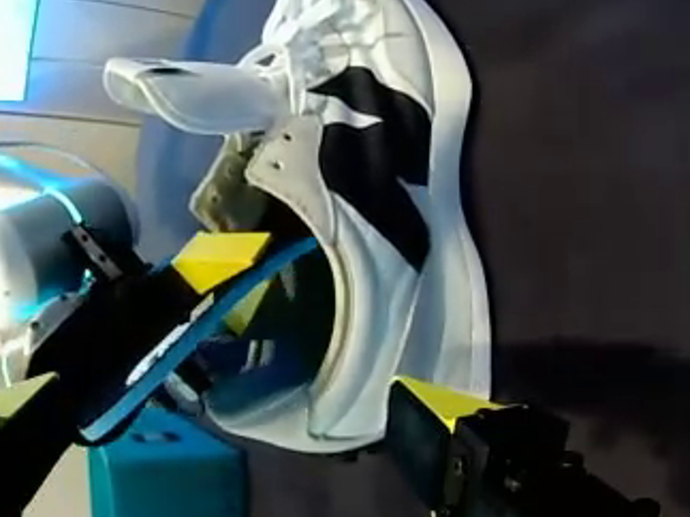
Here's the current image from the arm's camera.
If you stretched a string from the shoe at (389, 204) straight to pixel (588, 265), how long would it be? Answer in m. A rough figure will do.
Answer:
0.09 meters.
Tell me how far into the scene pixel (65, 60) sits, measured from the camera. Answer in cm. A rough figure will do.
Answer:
181 centimeters.
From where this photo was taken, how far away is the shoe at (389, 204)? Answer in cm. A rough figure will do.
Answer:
19 centimeters.
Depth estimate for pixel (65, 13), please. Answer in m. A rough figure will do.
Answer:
1.86 meters.
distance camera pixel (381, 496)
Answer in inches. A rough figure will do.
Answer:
10 inches.
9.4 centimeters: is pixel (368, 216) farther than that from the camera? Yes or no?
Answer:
Yes.
